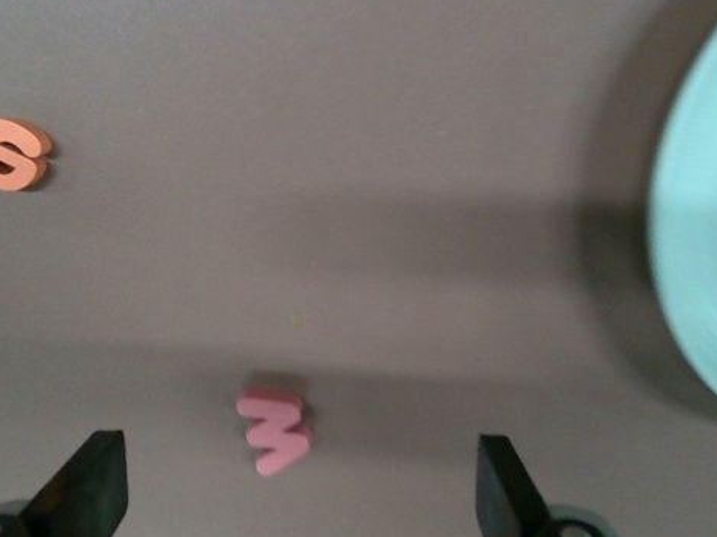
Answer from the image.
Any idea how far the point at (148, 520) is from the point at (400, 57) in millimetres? 218 millimeters
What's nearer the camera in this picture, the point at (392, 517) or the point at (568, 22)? the point at (568, 22)
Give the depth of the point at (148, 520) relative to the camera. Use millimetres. 262 millimeters
